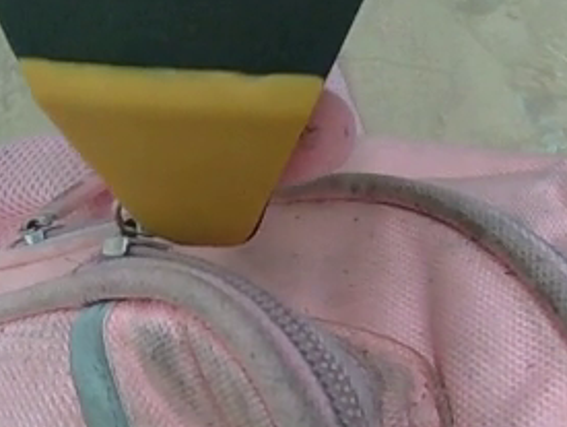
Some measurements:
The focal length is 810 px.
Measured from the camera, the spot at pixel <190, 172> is 11 cm away.
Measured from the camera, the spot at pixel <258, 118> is 10 cm away.
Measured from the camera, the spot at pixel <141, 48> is 10 cm away.
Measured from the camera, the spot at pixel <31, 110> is 38 cm away.
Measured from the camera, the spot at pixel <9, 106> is 39 cm away.
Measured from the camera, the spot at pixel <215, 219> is 12 cm away.
